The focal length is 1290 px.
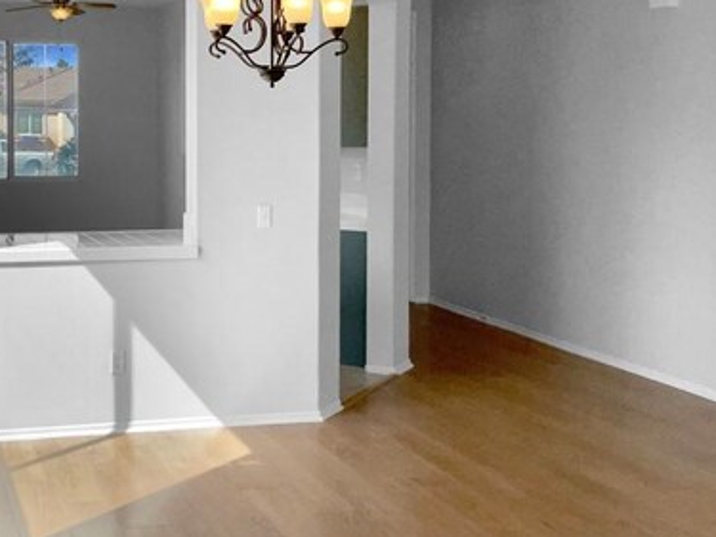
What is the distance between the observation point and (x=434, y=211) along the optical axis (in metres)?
9.77

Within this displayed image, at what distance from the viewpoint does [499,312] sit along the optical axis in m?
8.95

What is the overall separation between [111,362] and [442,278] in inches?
168

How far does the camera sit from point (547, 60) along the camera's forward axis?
323 inches

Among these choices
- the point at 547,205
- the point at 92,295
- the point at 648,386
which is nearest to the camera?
the point at 92,295

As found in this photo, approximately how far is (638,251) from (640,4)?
137 centimetres

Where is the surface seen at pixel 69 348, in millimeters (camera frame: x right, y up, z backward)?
(-1304, -363, -5804)

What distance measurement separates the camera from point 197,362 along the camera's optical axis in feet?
19.7

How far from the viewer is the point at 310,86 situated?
602 centimetres

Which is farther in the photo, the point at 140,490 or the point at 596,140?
the point at 596,140

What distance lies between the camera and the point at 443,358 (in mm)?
7745

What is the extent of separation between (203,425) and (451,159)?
402 centimetres

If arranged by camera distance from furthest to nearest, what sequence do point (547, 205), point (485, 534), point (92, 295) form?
point (547, 205), point (92, 295), point (485, 534)

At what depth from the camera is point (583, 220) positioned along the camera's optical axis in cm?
789

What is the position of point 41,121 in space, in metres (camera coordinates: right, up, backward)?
(-2.97, 1.38, -11.98)

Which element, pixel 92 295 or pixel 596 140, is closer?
pixel 92 295

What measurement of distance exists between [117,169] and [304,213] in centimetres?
650

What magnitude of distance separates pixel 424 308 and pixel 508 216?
49.3 inches

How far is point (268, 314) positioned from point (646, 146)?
2.49 meters

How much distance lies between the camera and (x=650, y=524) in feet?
15.1

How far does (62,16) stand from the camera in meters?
9.58

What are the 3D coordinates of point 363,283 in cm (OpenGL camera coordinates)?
(4, -11, -941)
